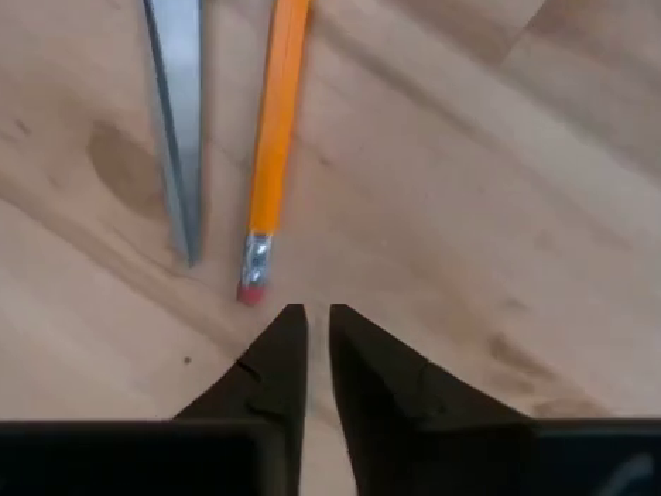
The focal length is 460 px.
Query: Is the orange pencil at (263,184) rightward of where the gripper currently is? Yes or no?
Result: no
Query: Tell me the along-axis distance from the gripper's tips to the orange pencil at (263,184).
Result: 0.8cm
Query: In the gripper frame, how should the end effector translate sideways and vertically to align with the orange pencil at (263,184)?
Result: left 1.4cm / up 3.1cm
